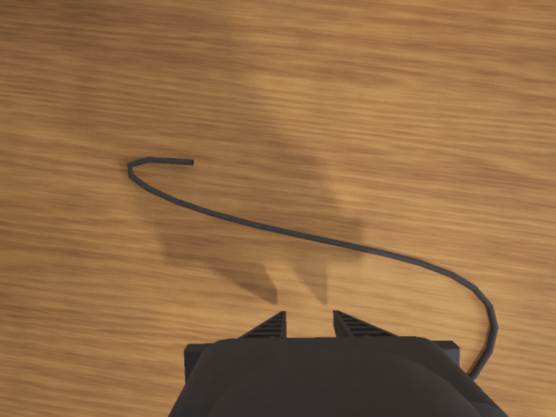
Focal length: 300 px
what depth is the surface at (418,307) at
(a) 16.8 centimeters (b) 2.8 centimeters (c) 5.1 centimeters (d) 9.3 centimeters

(a) 16.8 centimeters

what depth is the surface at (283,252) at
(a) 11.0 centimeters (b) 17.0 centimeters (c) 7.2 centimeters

(b) 17.0 centimeters

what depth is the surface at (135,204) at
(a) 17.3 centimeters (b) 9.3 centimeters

(a) 17.3 centimeters

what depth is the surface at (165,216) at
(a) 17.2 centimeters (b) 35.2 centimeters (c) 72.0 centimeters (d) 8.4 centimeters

(a) 17.2 centimeters

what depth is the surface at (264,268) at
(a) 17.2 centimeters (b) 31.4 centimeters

(a) 17.2 centimeters

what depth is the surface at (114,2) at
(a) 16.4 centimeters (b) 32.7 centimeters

(a) 16.4 centimeters

